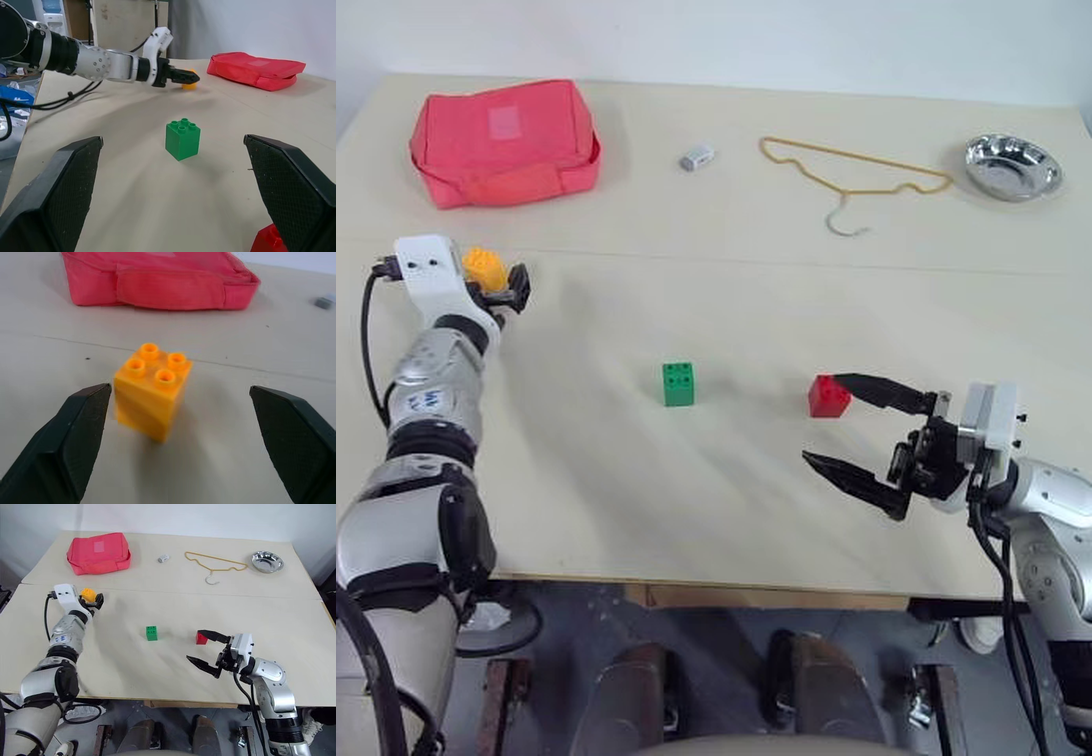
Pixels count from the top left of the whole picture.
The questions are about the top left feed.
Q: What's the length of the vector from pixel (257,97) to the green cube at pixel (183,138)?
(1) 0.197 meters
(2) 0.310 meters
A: (2) 0.310 meters
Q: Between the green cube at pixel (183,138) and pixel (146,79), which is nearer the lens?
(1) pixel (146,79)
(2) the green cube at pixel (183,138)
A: (2) the green cube at pixel (183,138)
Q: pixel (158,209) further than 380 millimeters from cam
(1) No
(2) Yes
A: (1) No
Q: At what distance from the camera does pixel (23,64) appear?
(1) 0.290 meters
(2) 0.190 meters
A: (1) 0.290 meters
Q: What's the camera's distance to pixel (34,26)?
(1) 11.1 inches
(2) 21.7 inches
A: (1) 11.1 inches
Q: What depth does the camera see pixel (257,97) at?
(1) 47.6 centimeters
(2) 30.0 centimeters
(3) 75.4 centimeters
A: (1) 47.6 centimeters
